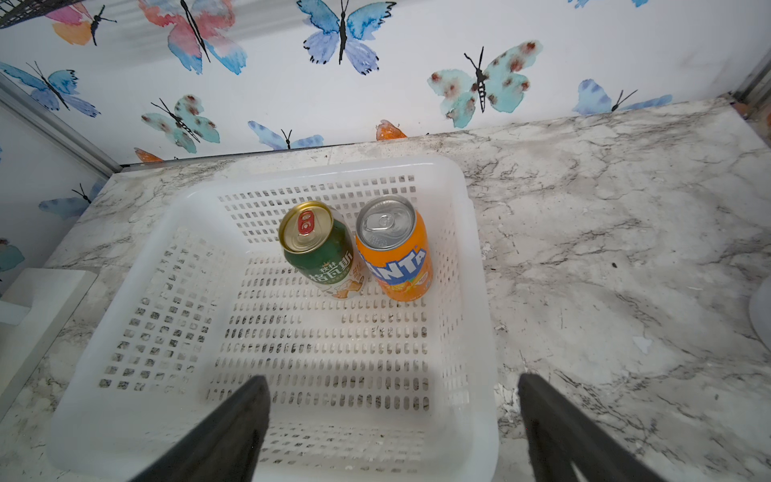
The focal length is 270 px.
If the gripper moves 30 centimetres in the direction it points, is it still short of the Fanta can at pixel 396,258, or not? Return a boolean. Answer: False
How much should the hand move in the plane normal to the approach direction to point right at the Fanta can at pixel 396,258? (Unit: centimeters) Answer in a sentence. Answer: The in-plane displacement from the gripper axis to the Fanta can at pixel 396,258 amounts to 0.6 centimetres to the right and 2.6 centimetres down.
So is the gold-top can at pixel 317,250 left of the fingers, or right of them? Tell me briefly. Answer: Confirmed: left.
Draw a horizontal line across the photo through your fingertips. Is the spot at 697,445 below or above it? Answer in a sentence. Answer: The spot at 697,445 appears below the fingertips in the photo.
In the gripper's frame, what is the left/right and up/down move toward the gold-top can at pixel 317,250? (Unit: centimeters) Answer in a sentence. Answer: Shift 6.3 centimetres to the left and 2.5 centimetres down.
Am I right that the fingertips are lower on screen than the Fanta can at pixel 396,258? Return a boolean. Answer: True.
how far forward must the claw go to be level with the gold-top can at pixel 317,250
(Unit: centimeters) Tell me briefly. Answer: 14.4 centimetres forward.
